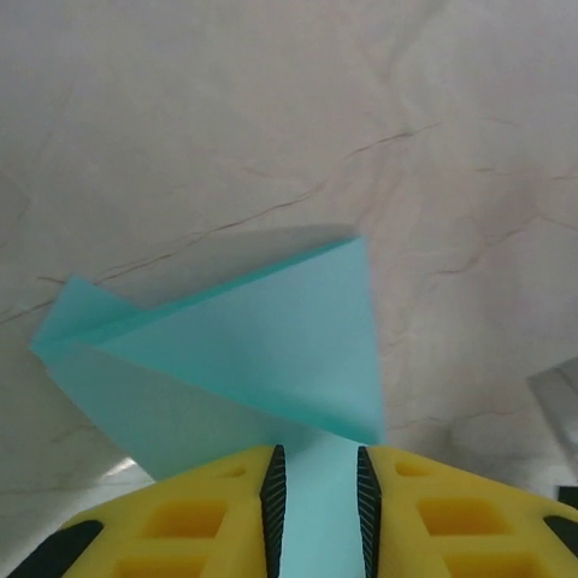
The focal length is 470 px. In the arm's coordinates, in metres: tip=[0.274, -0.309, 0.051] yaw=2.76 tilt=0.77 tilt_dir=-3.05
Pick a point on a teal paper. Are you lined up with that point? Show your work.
Teal paper: pixel (264, 358)
Where the gripper would land if lowered straight down: (240, 422)
Gap right in the image: about 0.007 m
Gap up in the image: about 0.016 m
Image right, in the arm's axes = (cos(yaw), sin(yaw)) = (cos(2.76), sin(2.76)) = (-0.928, 0.372)
Image up, in the arm's axes = (-sin(yaw), cos(yaw)) = (-0.372, -0.928)
Move = gap right * image right + gap up * image up = 0.007 * (-0.928, 0.372) + 0.016 * (-0.372, -0.928) = (-0.012, -0.012) m
Goal = tip + move = (0.274, -0.309) + (-0.012, -0.012) = (0.262, -0.321) m
Distance to move = sqrt((-0.012)^2 + (-0.012)^2) = 0.017 m
Lined up (within 0.02 m)? 0.017 < 0.02, so yes
